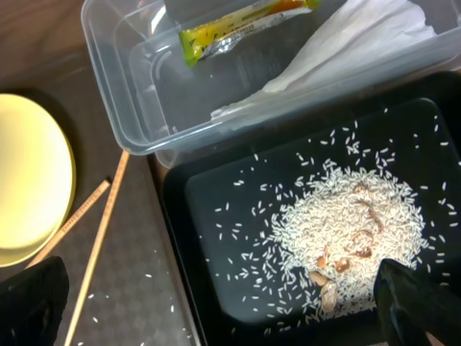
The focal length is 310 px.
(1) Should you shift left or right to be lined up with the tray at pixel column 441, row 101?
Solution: right
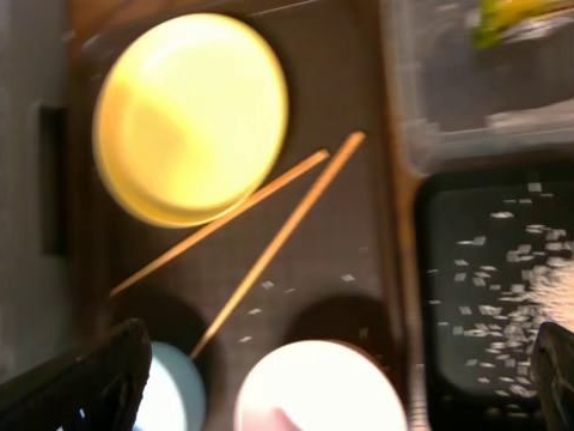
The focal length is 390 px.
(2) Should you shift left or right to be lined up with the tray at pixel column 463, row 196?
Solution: right
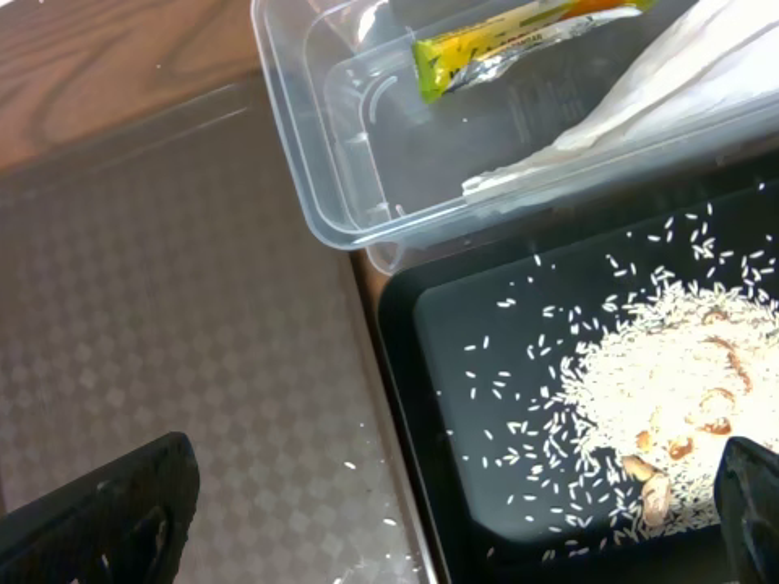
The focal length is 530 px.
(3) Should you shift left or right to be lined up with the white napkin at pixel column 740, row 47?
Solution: right
